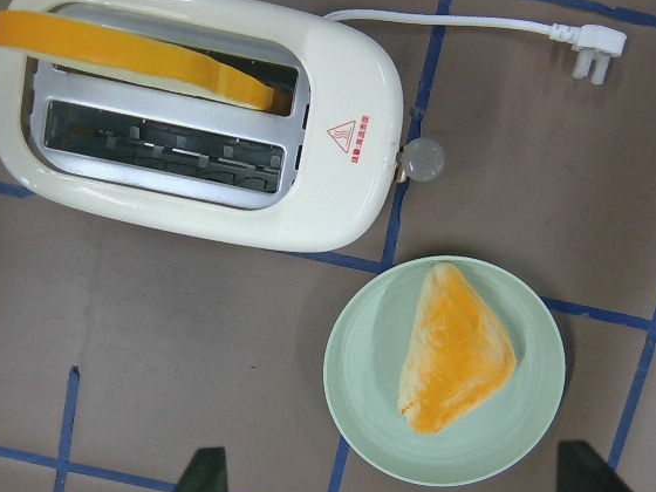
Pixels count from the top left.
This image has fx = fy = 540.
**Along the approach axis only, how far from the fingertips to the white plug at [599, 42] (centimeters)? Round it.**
About 27 cm.

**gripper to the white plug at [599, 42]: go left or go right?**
Right.

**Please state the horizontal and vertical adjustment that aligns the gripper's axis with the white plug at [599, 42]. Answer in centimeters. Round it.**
Right 18 cm / up 20 cm.

